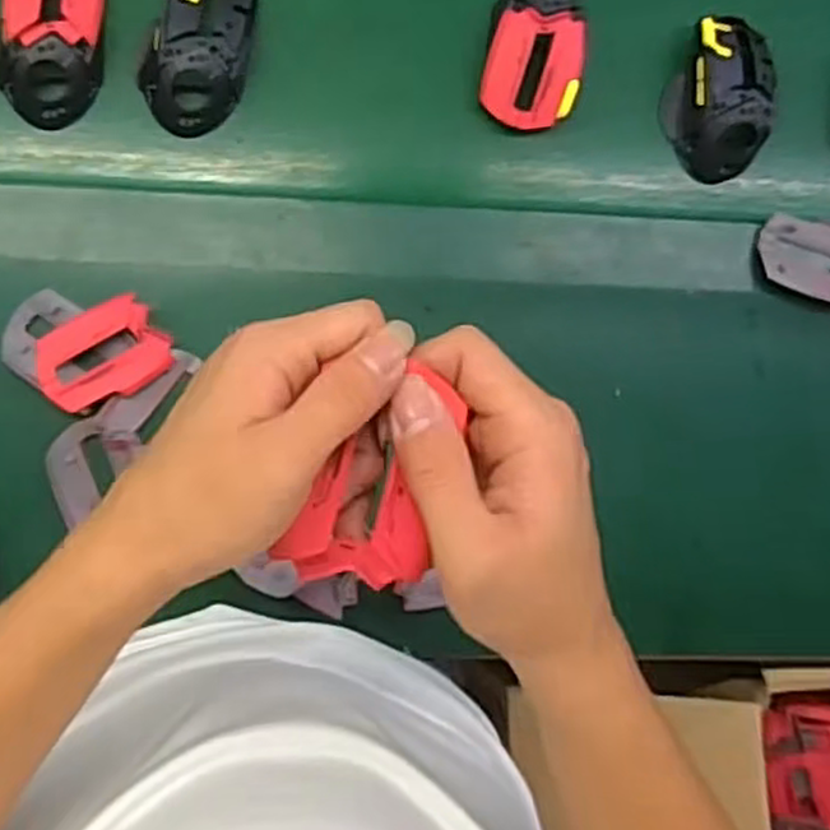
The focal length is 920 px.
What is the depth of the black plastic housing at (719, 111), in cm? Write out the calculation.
Edges: (716, 14), (716, 186)
Physical span ≈ 12.2 cm
Apparent span = 186 - 14 = 172 px
Depth = focal length × physical span / apparent span = 920 × 12.2 / 172 = 65.3 cm
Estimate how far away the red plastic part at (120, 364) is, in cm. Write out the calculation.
Edges: (40, 393), (164, 332)
Physical span ≈ 8.8 cm
Apparent span = √((164 - 40)² + (393 - 332)²) = 138 px
Depth = focal length × physical span / apparent span = 920 × 8.8 / 138 = 58.7 cm
